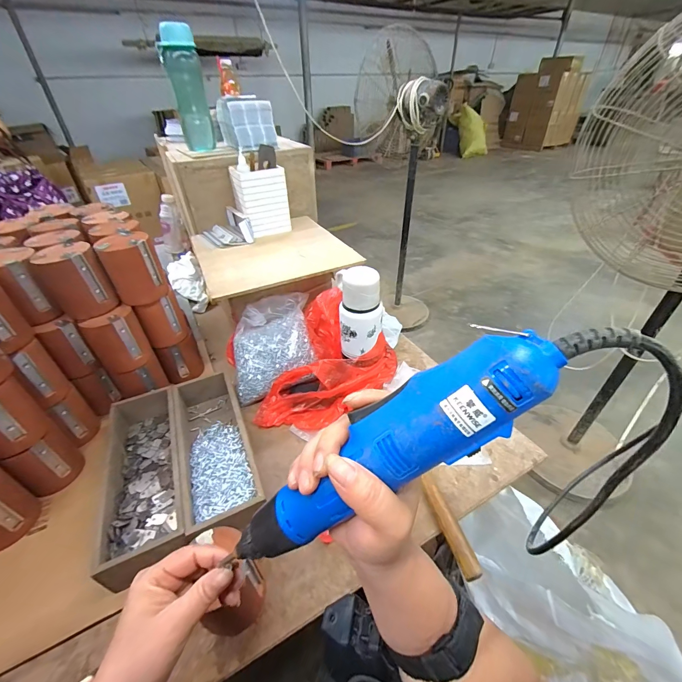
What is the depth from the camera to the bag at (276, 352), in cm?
65.4
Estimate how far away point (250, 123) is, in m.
0.763
